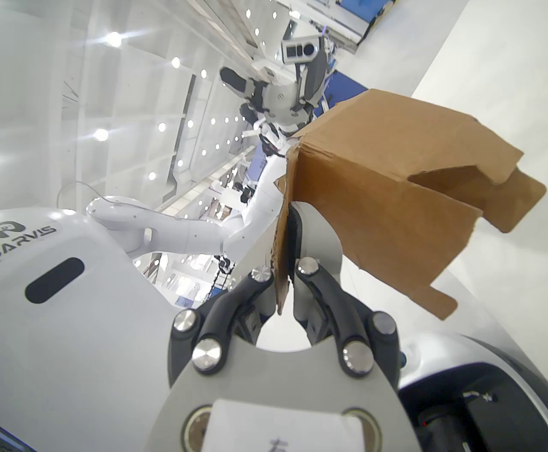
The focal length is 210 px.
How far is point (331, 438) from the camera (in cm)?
4.3
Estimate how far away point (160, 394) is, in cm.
23.3
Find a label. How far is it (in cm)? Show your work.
Pixel: (236, 426)
Endpoints: (207, 425), (361, 425)
Size in the image = 361 - 207 = 154 px
Actual size ≈ 3.4 cm
Distance = focal length × actual size / size in the image = 210 × 3.4 / 154 = 4.6 cm
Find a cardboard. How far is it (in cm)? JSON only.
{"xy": [402, 176], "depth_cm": 10.9}
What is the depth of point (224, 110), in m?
6.673
